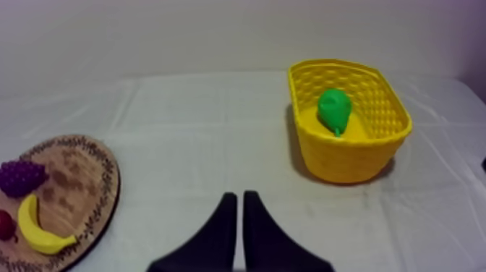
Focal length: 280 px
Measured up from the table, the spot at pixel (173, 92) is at 0.0 centimeters.
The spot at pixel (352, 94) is 4.4 centimeters above the table.
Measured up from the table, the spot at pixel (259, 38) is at 7.9 centimeters.
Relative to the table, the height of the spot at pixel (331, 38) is 8.3 centimeters.
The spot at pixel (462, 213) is 0.0 centimeters above the table.
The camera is 33.3 centimeters above the table.
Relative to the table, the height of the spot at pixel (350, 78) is 7.2 centimeters.
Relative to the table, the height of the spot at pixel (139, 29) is 11.9 centimeters.
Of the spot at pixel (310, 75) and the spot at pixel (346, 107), the spot at pixel (310, 75) is higher.
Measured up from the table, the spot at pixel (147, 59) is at 4.3 centimeters.
